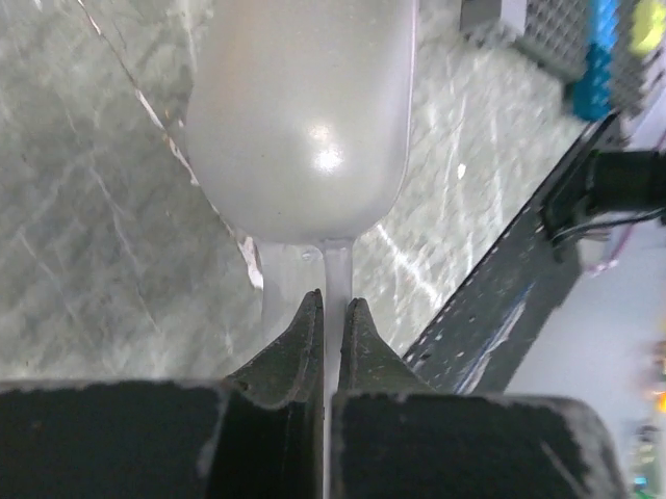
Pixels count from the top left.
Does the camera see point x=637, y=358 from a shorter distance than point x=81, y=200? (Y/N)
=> N.
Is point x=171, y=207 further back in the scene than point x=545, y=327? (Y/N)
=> N.
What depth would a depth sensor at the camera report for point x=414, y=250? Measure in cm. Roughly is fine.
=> About 30 centimeters.
